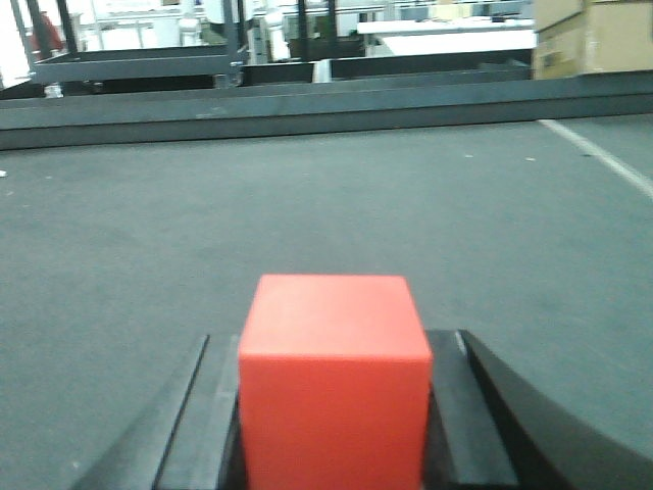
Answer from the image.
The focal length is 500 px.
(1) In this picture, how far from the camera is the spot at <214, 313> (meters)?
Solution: 0.49 m
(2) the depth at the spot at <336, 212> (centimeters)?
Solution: 68 cm
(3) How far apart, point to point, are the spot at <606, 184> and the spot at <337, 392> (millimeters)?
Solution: 752 mm
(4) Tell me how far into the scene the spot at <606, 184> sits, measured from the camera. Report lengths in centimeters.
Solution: 72 cm
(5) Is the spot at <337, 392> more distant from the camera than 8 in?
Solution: No
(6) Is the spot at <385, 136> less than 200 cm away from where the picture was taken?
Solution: Yes
